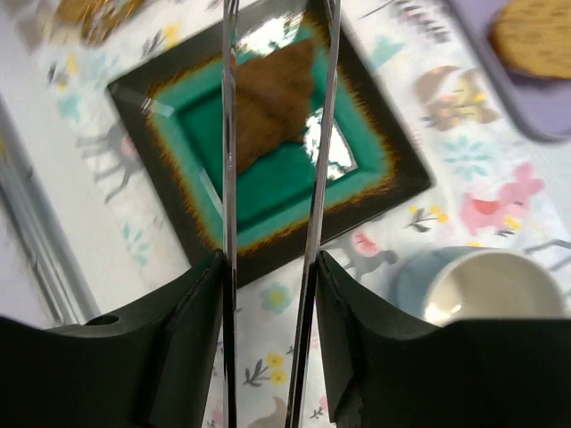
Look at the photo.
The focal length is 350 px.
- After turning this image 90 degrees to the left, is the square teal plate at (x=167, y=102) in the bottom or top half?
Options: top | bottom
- bottom
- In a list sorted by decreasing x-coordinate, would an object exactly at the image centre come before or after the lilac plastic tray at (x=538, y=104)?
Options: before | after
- after
